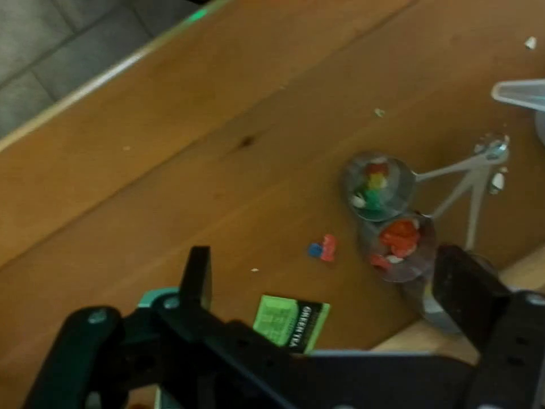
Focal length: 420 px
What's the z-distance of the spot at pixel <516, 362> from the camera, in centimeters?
8.7
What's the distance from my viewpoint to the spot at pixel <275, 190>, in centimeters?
39.2
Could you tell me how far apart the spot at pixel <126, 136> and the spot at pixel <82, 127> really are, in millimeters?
36
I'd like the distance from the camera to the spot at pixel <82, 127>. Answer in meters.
0.340
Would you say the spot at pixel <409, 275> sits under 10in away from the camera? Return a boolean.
false
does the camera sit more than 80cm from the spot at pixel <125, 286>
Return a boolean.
false
